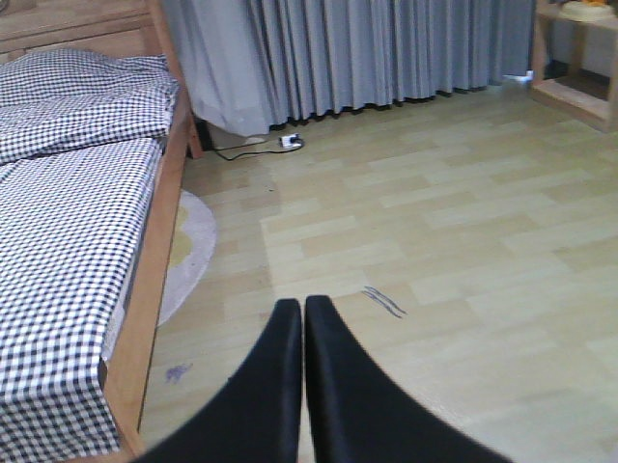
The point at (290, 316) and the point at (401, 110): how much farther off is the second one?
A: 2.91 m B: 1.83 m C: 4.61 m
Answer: A
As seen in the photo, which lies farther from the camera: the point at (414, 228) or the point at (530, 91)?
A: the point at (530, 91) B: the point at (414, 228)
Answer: A
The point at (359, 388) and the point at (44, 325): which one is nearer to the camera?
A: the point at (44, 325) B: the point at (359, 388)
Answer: B
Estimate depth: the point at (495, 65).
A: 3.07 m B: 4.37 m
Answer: A
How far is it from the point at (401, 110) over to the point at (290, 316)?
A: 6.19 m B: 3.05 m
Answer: B
